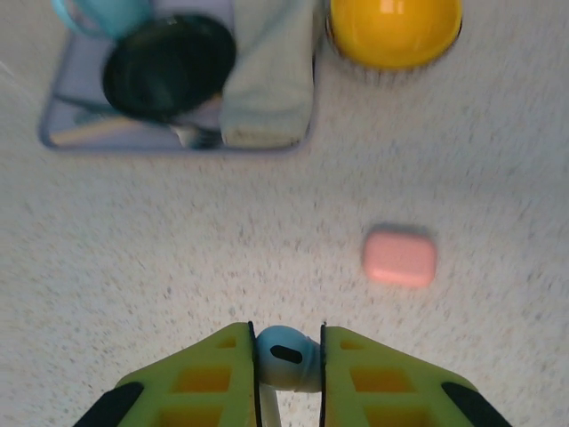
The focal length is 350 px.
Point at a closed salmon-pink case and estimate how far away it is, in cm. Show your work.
Position in the image: (399, 258)
Endpoints: (364, 254), (435, 263)
Apparent size = sqrt((435 - 364)**2 + (263 - 254)**2) = 72 px
Real size ~ 5.8 cm
Depth = focal length * real size / apparent size = 350 * 5.8 / 72 = 28.2 cm
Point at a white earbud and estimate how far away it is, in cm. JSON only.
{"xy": [286, 358], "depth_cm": 7.8}
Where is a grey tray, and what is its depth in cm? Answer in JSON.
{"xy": [62, 133], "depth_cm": 38.4}
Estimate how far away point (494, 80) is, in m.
0.345
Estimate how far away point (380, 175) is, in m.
0.331
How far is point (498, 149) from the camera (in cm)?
32.4
